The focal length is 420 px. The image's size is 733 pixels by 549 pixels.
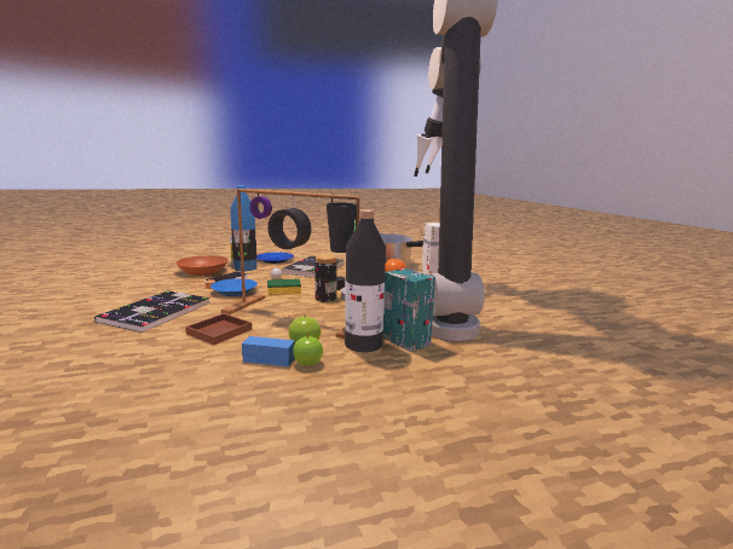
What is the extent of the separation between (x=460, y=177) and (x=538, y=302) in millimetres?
556

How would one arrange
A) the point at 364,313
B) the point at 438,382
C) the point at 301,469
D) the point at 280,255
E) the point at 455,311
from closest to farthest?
the point at 301,469
the point at 438,382
the point at 364,313
the point at 455,311
the point at 280,255

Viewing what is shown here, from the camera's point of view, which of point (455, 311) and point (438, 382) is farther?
point (455, 311)

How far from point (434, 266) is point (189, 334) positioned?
0.81 meters

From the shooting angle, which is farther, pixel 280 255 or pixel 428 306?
pixel 280 255

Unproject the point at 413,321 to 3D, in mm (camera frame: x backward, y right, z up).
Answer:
(-933, 102, -103)

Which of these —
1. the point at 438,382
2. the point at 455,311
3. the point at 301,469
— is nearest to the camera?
the point at 301,469

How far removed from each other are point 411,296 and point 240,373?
1.276 feet

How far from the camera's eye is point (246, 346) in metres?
0.88

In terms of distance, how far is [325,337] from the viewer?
1.01 m

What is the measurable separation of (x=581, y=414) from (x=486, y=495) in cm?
28.6

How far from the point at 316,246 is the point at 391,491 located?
1.58m

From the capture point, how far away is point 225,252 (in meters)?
1.88

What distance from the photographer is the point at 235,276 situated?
58.20 inches

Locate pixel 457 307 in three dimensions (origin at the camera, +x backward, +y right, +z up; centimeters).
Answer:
(-100.8, 21.6, -7.9)

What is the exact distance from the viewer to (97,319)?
3.509 feet

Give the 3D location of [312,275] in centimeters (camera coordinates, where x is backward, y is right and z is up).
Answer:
(-151.4, -19.4, -0.3)

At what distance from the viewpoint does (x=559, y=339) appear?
1.04 meters

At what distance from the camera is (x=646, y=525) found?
1.694ft

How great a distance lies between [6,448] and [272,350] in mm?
431

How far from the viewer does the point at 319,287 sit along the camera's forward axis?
4.089 feet

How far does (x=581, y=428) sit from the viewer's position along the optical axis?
69.8 cm

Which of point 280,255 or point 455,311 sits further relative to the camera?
point 280,255
